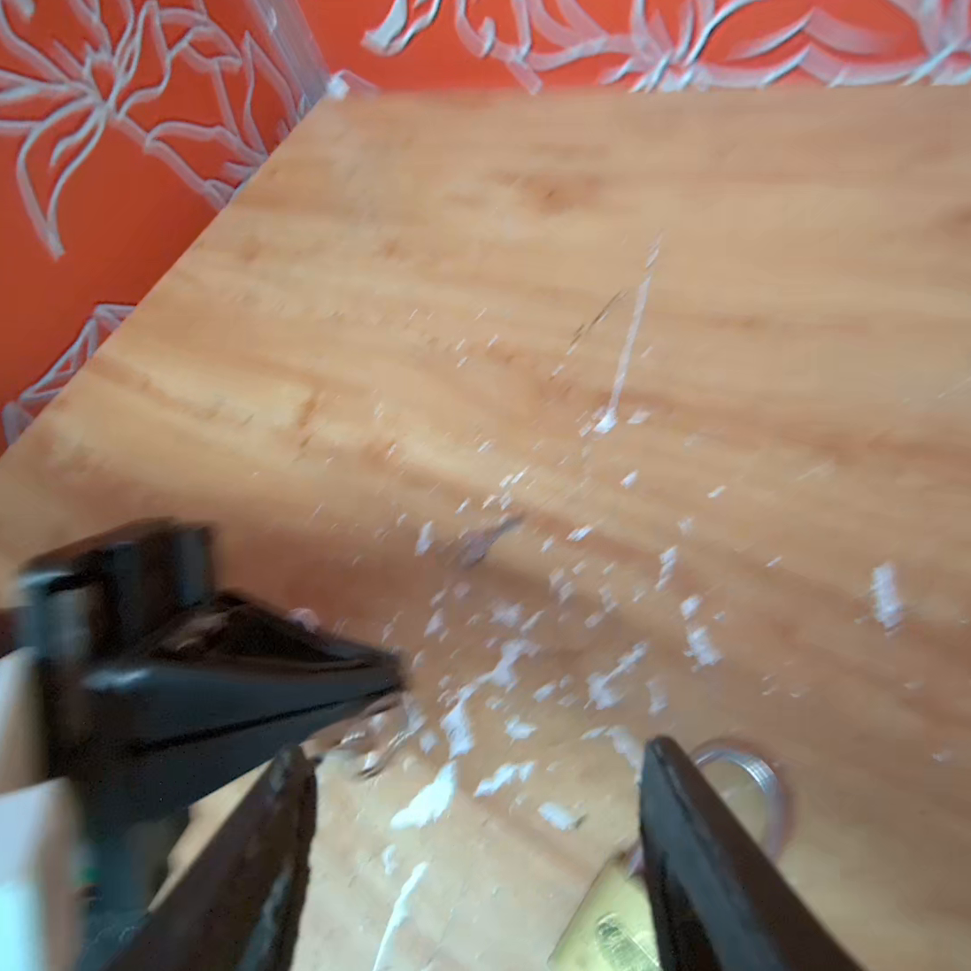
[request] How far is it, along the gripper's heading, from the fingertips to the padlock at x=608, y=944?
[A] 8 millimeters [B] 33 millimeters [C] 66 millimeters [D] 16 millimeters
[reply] C
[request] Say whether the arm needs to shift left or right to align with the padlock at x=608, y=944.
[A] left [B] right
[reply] B
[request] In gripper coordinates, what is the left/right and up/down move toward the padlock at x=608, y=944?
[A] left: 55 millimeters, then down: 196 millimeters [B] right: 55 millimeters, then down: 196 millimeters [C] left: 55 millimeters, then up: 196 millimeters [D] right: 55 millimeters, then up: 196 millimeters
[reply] B
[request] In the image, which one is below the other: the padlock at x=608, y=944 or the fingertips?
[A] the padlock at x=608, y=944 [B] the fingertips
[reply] A
